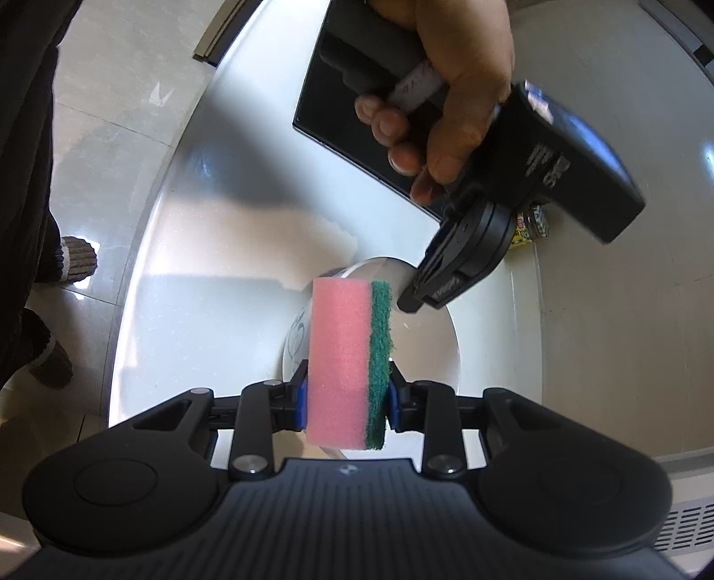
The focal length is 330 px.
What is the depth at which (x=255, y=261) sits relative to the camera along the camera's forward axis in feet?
0.856

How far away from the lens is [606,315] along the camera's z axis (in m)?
0.463

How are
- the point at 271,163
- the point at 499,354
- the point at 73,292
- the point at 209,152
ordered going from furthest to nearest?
the point at 73,292
the point at 499,354
the point at 271,163
the point at 209,152

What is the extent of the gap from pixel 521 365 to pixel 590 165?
0.530 m

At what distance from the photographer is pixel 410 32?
13.4 centimetres

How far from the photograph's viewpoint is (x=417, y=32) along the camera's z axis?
13.4 centimetres

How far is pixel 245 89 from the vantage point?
28.0 cm

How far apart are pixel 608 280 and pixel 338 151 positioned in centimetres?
52.3

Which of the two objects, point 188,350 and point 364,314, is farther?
point 188,350

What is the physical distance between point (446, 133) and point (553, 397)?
555 millimetres

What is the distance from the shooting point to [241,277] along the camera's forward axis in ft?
0.823

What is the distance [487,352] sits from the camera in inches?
19.53

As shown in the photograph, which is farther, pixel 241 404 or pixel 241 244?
pixel 241 244

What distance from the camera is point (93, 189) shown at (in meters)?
0.845

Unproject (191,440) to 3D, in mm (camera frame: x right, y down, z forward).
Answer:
(-35, 34, 64)

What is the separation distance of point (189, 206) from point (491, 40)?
22.9 cm

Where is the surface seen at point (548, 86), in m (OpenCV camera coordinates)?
(0.519, -0.526, 0.629)

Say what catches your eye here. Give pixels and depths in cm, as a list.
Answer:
- sponge (348, 357): 12.1 cm
